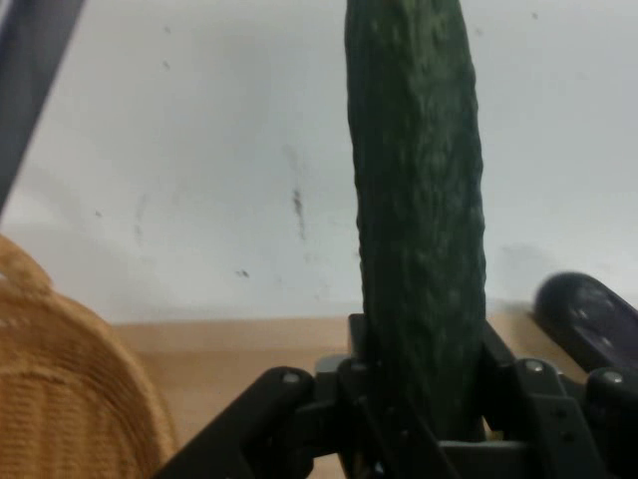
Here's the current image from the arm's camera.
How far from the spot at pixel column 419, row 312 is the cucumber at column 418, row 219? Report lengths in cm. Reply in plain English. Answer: roughly 2.2 cm
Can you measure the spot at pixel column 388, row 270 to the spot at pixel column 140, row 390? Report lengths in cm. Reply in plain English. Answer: Just about 20.8 cm.
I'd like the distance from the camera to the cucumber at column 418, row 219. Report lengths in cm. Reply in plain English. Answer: Looks like 13.5 cm.
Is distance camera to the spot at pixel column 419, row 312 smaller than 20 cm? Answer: Yes.
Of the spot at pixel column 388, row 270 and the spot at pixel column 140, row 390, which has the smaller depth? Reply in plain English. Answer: The spot at pixel column 388, row 270 is closer to the camera.
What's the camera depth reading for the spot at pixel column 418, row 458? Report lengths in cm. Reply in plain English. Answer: I'd say 9.8 cm.
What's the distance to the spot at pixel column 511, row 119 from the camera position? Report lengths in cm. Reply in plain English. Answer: I'd estimate 43.4 cm.
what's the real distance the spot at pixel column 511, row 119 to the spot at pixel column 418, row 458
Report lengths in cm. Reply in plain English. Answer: Best guess: 37.7 cm.
